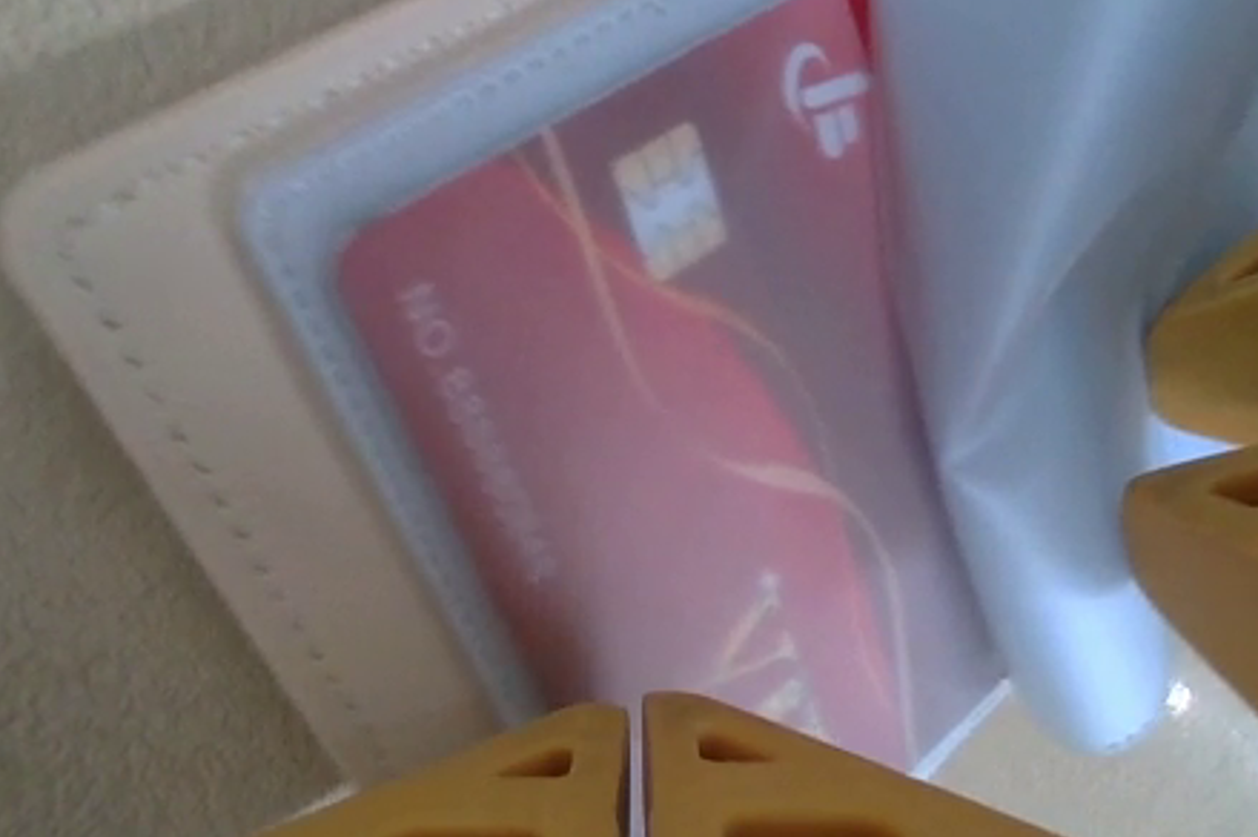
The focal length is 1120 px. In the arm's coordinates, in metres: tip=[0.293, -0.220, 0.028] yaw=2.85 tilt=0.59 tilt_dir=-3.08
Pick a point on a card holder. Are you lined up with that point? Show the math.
Card holder: at (1061, 144)
Going straight down, the gripper lands at: (592, 709)
Error right in the image ≈ 0.040 m
Error up in the image ≈ 0.048 m
Image right, in the arm's axes = (cos(yaw), sin(yaw)) = (cos(2.85), sin(2.85)) = (-0.958, 0.287)
Image up, in the arm's axes = (-sin(yaw), cos(yaw)) = (-0.287, -0.958)
Move = error right × image right + error up × image up = 0.040 × (-0.958, 0.287) + 0.048 × (-0.287, -0.958) = (-0.052, -0.035) m
New position = tip + move = (0.293, -0.220) + (-0.052, -0.035) = (0.241, -0.255) m
Length of the move = √((-0.052)² + (-0.035)²) = 0.063 m
Lined up (within 0.02 m)? 0.063 ≥ 0.02, so no
